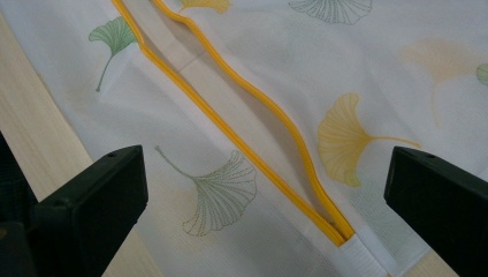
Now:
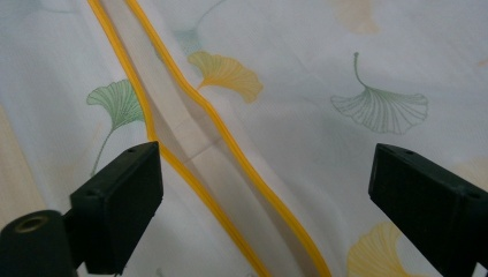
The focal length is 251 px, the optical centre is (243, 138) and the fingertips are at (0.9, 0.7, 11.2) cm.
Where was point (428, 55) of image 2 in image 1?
out of view
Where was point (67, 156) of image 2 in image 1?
[76, 81]
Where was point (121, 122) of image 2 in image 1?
[119, 49]
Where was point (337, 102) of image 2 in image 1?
[294, 4]
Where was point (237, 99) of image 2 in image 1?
[211, 12]
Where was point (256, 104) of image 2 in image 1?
[227, 13]
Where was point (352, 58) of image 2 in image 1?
out of view
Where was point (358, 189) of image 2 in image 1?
[322, 76]
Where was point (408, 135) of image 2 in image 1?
[357, 25]
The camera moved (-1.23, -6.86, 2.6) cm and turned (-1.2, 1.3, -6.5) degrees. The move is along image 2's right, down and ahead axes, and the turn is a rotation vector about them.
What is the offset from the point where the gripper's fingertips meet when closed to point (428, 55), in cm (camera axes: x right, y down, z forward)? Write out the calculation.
In image 1: out of view, so can't triangulate
Depth by eye ≈ 16.2 cm
Right of the camera ≈ 12.1 cm
Down from the camera ≈ -5.4 cm
From the fingertips = (right, down, depth) - fingertips = (12.1, -5.4, 16.2) - (0.9, 0.7, 11.2) = (11.2, -6.1, 5.0) cm
Between the fingers? no
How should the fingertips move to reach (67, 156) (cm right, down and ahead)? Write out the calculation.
In image 1: (76, 81)
Lens distortion: small
Corrected for the turn = (76, 81) rotated by (1.2, -1.3, 6.5) degrees = (75, 55)
Shift in y = 55 - 156 = -101 px
Pixels from centre = 55 - 138 = -83 px
Depth = (focal length * move down - pixels from centre * move ahead) / shift = (251 * (-6.86) - (-83) * 2.6) / (-101) = (-1721.86 - (-215.8)) / (-101) = -1506.06 / (-101) = 14.9 cm
Right of the camera ≈ -10.6 cm
Down from the camera ≈ 1.1 cm
From the fingertips = (right, down, depth) - fingertips = (-10.6, 1.1, 14.9) - (0.9, 0.7, 11.2) = (-11.5, 0.4, 3.7) cm
Between the fingers? no
